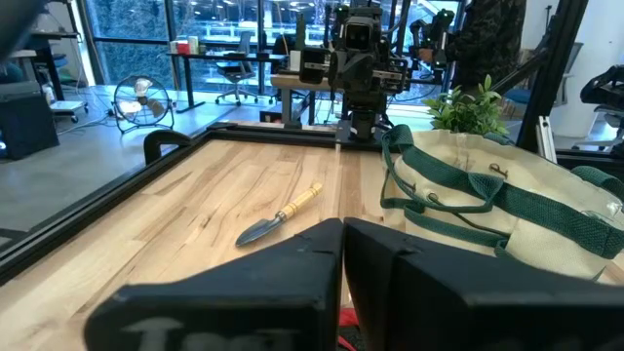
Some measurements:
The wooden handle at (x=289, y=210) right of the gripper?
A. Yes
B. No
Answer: B
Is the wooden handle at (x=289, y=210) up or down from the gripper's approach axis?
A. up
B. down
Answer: B
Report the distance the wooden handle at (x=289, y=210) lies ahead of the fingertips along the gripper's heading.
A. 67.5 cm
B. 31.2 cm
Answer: B
